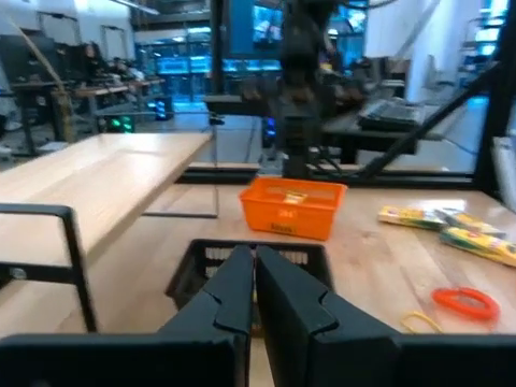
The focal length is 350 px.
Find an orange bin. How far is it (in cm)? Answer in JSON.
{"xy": [291, 205], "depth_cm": 52.3}
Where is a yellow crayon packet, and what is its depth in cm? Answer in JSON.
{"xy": [491, 247], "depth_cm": 45.1}
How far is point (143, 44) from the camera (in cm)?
404.1
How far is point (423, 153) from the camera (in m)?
0.865
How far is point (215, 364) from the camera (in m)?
0.036
